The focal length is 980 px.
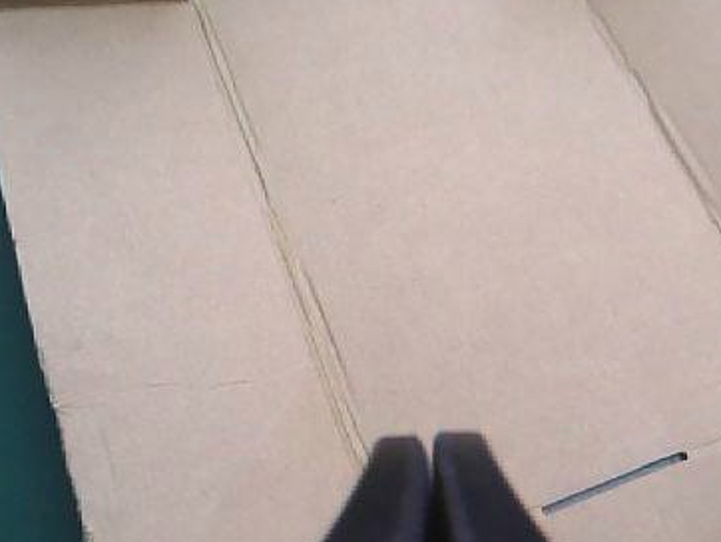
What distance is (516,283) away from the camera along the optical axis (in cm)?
41.0

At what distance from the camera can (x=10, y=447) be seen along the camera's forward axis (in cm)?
39.0

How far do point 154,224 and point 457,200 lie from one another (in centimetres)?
12.9

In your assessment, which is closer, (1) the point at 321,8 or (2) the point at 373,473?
(2) the point at 373,473

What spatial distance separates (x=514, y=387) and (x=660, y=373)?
59 mm

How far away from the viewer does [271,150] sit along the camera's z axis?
442 mm

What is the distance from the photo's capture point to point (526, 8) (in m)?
0.468

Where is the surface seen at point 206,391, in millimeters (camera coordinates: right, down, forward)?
(-59, 46, 385)

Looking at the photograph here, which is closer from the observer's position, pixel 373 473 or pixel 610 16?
pixel 373 473

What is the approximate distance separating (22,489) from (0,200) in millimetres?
128

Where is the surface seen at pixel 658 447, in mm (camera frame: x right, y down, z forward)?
(115, 68, 378)

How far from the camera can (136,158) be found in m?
0.432

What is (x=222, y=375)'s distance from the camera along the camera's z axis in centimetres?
39.0

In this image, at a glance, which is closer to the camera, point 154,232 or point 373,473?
point 373,473

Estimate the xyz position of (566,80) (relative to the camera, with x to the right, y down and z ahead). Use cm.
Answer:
(9.5, -8.8, 44.9)

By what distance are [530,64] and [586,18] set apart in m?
0.038

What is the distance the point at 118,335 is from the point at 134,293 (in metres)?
0.020

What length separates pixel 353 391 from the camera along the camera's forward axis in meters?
0.393

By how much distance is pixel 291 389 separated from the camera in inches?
15.44

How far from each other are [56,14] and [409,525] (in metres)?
0.415

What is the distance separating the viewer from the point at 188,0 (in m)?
0.480
